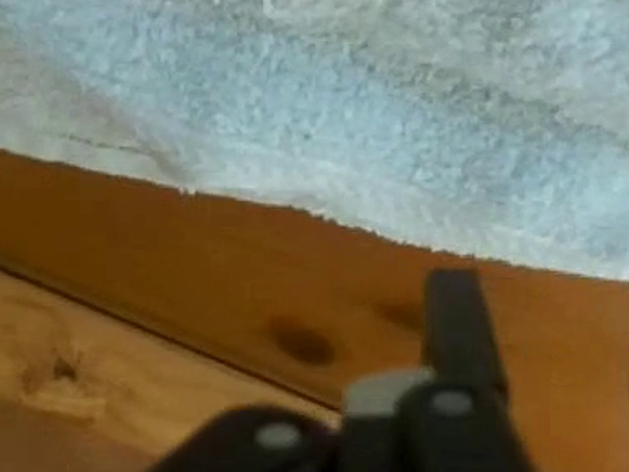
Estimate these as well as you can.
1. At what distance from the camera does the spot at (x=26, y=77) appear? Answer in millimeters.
The depth is 319 mm.
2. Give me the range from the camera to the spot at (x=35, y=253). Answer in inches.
Looks like 16.5 in.
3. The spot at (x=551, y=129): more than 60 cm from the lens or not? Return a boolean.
False
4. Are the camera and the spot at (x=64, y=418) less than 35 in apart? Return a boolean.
True
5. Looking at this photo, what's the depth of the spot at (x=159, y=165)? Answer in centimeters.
Approximately 33.6 cm.
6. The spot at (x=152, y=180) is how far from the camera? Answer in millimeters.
347 mm or so.
